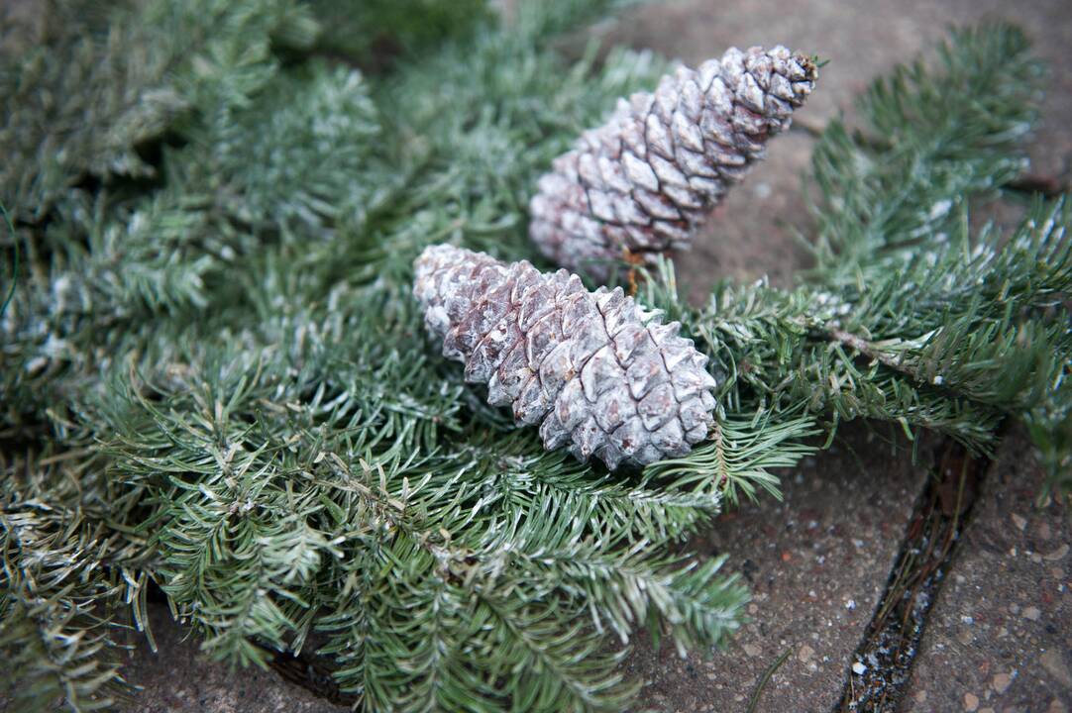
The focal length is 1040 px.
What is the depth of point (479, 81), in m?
0.412
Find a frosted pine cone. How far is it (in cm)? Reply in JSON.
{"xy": [569, 357], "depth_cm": 28.9}
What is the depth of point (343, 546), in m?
0.294
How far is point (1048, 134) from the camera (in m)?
0.403
